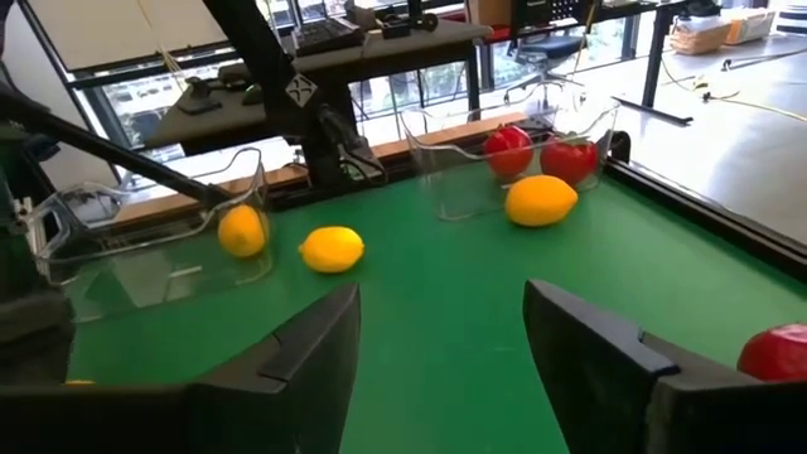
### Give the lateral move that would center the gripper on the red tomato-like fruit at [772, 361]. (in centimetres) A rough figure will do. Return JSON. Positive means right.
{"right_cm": 20}

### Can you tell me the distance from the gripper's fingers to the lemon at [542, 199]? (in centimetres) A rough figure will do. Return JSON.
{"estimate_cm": 37}

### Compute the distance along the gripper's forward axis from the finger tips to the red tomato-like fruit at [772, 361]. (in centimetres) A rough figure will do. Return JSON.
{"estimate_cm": 10}

